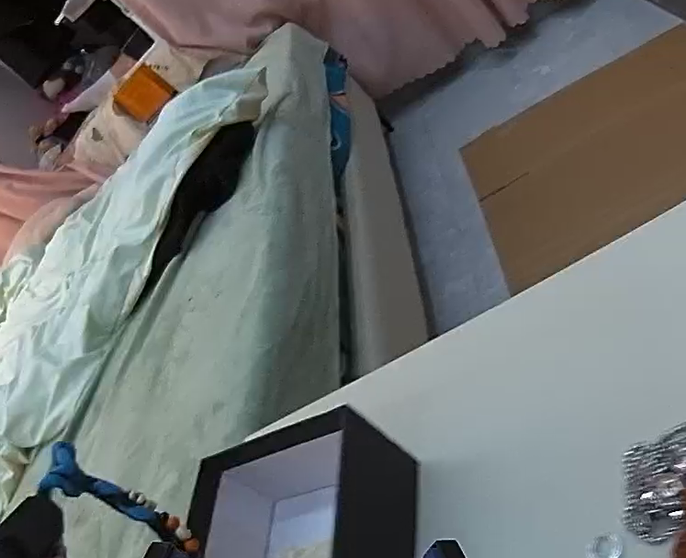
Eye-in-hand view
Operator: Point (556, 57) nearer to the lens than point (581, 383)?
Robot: no
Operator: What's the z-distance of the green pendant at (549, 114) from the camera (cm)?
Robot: There isn't a green pendant in this view.
